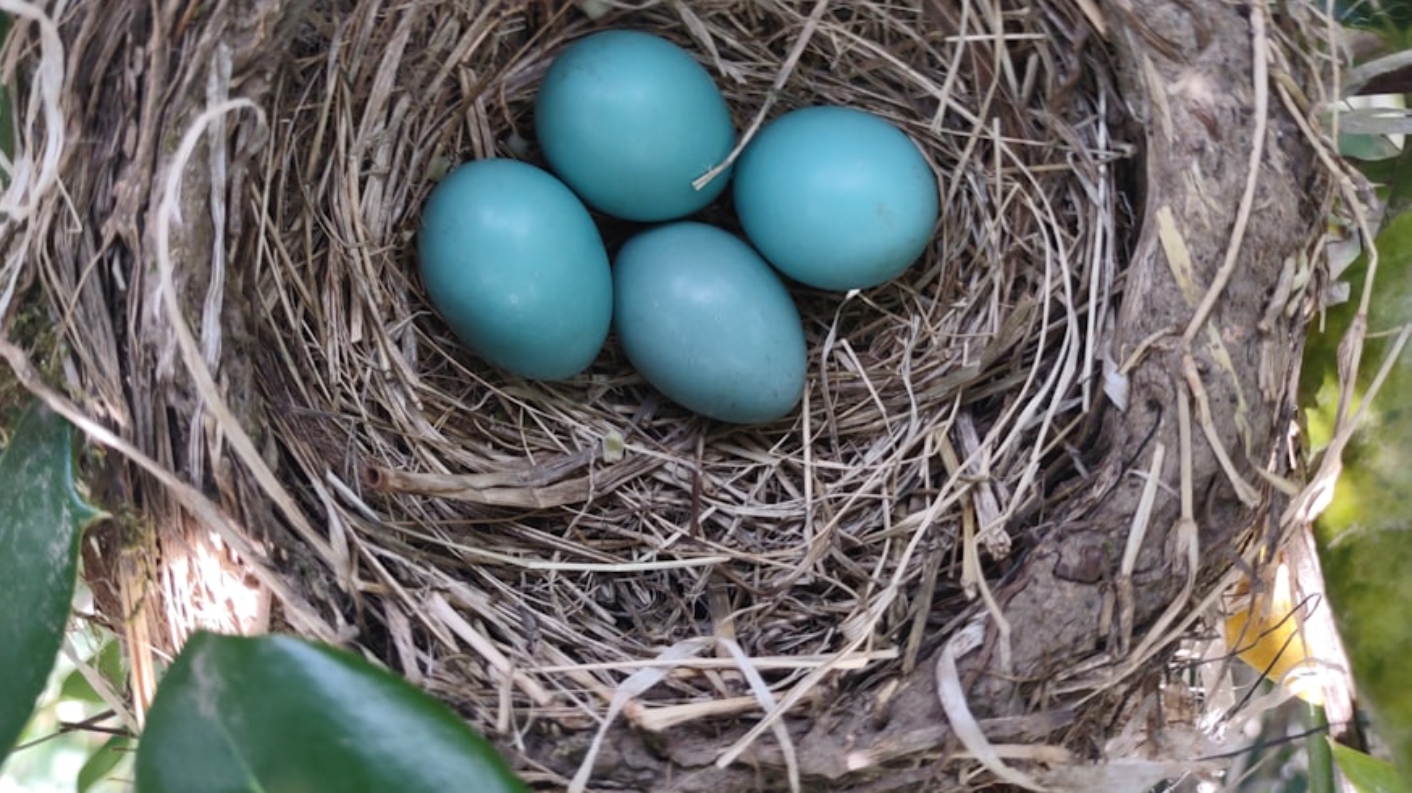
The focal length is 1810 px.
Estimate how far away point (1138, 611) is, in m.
0.182
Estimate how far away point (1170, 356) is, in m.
0.184
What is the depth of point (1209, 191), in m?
0.183
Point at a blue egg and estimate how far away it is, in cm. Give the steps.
Position in the image: (516, 268)
Edge pixels: (456, 170), (579, 372)
Apparent span = √((579 - 456)² + (372 - 170)²) = 237 px
Real span ≈ 2.8 cm
Depth = focal length · real span / apparent span = 1810 · 2.8 / 237 = 21.4 cm
